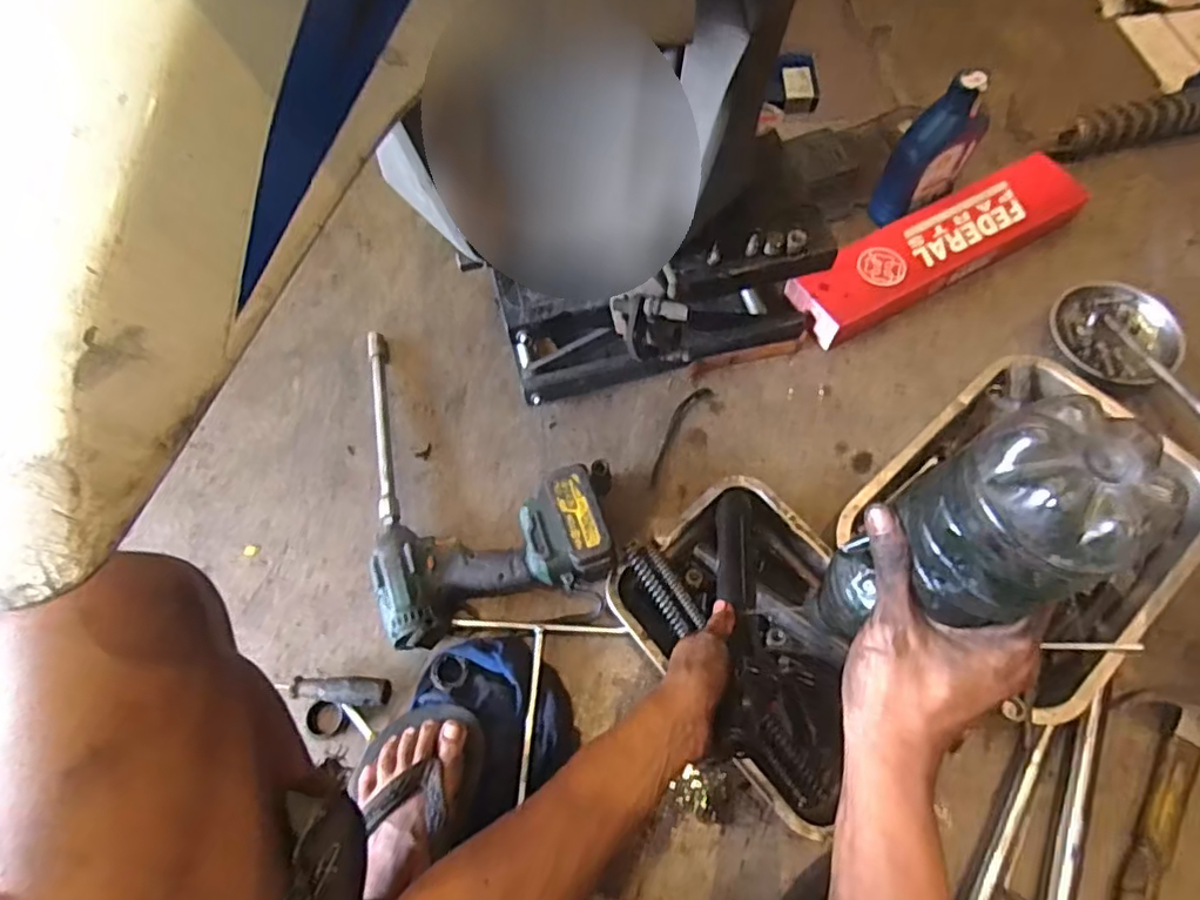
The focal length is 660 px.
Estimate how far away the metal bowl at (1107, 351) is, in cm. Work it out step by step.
Endpoints: (1049, 332), (1185, 332)
True size ≈ 17.0 cm
Size in pixels = 1185 - 1049 = 136 px
Distance = focal length · true size / size in pixels = 660 · 17.0 / 136 = 82.5 cm
